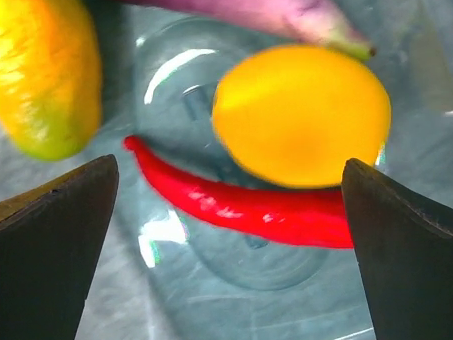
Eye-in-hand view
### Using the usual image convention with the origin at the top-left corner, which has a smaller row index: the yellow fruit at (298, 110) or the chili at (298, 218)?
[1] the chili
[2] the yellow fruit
2

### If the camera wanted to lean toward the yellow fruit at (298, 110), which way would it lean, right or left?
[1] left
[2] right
2

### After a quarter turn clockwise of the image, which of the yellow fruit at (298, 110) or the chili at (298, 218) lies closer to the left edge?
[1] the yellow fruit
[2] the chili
2

